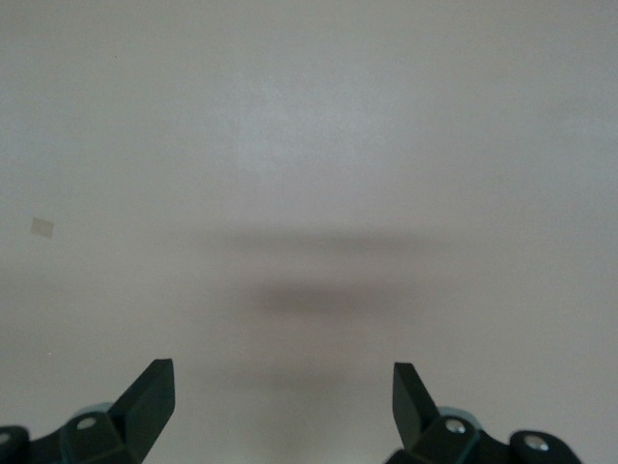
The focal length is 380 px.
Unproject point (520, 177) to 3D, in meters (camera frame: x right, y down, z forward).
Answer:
(0.295, -0.079, 0.522)

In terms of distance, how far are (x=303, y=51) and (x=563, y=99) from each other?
36.0 centimetres

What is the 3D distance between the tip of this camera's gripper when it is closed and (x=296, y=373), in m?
0.427

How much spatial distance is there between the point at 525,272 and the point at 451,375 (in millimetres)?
189

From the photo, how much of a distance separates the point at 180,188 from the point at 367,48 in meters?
0.319

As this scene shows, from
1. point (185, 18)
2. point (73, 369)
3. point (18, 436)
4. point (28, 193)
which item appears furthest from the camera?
point (73, 369)

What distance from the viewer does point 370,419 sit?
0.574 meters

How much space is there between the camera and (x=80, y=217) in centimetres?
53.0

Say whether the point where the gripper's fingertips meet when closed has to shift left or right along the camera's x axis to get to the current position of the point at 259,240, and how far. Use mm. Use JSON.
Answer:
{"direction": "left", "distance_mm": 64}

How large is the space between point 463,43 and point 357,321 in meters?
0.411

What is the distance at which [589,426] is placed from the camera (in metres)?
0.574

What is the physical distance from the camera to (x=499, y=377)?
0.563m

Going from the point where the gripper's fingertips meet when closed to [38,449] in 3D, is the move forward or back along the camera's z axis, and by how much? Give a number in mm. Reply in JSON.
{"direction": "back", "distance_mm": 62}

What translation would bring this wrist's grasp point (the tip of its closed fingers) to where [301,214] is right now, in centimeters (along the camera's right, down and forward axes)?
(-0.3, -8.7, 36.5)

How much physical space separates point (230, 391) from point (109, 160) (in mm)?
379

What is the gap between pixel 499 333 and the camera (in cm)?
55.4

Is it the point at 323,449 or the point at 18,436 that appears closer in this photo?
the point at 18,436

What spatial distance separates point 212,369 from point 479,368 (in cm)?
40.3

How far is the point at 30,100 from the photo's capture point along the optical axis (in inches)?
19.93

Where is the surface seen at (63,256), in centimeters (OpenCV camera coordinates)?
(-36.0, 3.4, 53.8)

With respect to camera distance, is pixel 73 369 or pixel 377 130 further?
pixel 73 369

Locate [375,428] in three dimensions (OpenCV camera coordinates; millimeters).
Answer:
(99, 303, 576)

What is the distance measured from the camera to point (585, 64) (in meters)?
0.500

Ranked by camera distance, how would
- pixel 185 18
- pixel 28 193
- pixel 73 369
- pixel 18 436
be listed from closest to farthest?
pixel 18 436 < pixel 185 18 < pixel 28 193 < pixel 73 369

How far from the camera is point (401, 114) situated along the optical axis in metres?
0.509

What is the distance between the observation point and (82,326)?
1.815 ft
